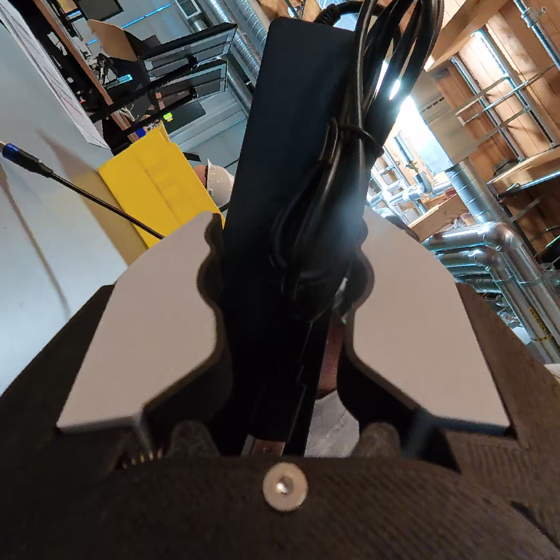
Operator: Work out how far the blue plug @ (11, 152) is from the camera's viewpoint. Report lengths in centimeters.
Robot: about 21cm
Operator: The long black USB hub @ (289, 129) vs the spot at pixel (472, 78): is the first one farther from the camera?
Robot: nope
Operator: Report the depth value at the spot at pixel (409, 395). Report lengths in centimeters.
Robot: about 7cm
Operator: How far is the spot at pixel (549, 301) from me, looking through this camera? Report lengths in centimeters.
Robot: about 259cm
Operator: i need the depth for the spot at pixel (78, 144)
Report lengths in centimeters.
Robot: about 46cm
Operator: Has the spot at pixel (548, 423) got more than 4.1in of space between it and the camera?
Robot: nope
